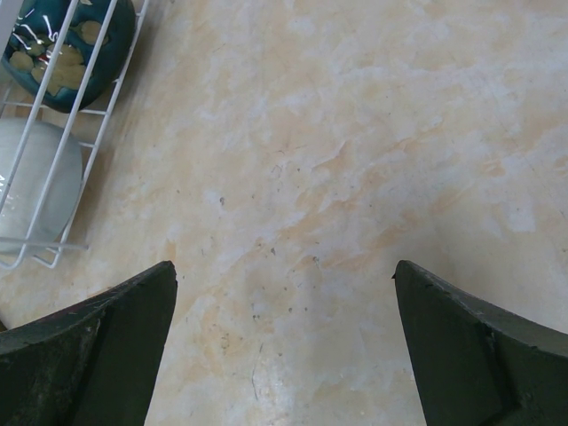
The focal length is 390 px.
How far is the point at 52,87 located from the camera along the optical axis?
307mm

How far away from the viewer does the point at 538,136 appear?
6.99 inches

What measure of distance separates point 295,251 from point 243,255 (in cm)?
3.8

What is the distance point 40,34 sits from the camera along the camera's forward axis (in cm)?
28.7

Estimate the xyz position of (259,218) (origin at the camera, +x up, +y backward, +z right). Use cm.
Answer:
(-0.4, -24.7, -1.5)

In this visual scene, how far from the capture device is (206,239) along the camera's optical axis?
266mm

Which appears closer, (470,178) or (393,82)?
(470,178)

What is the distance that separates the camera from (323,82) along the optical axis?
9.74 inches

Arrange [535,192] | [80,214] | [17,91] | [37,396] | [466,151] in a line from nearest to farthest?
[37,396]
[535,192]
[466,151]
[80,214]
[17,91]

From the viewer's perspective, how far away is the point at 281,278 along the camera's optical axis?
0.753ft

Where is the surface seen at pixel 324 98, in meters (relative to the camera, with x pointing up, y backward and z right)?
(0.073, -0.244, 0.026)

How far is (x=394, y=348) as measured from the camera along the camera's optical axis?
188 mm

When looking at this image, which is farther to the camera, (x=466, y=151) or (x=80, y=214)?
(x=80, y=214)

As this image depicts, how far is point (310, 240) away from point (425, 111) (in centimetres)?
9.7

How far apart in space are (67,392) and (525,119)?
209 mm

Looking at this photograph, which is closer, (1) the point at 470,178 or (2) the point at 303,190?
(1) the point at 470,178

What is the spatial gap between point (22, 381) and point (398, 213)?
0.576 ft

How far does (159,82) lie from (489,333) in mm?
328

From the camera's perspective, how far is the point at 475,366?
8.3 centimetres

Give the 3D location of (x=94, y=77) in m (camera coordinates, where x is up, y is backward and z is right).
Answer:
(0.107, -0.308, -0.150)

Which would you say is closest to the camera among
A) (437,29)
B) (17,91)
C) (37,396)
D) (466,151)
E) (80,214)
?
(37,396)

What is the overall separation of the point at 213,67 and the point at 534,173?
236 millimetres

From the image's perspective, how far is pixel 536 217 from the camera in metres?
0.17
